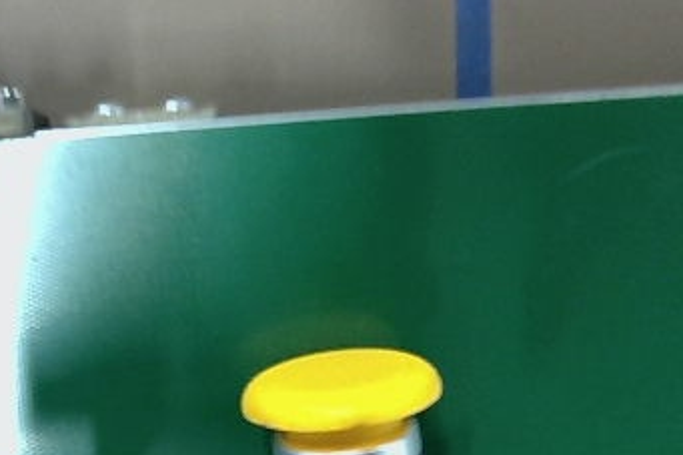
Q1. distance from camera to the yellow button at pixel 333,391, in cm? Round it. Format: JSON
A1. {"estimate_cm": 20}

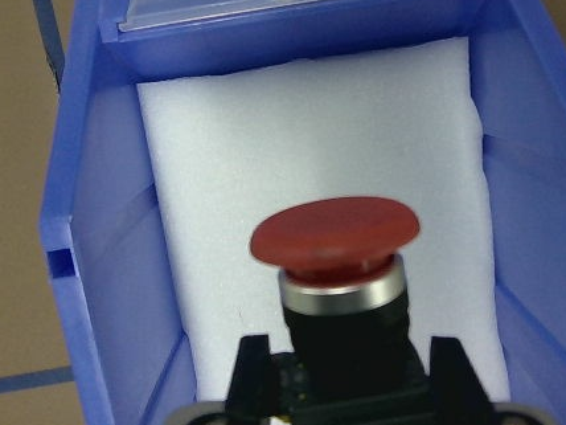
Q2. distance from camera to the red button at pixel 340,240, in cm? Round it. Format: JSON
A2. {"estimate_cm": 15}

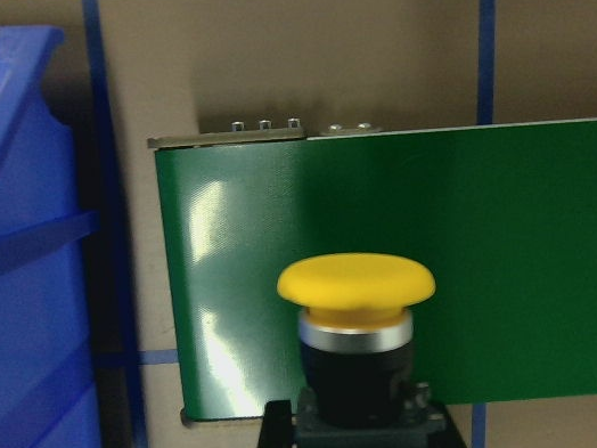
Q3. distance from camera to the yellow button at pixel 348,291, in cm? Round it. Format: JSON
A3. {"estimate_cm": 15}

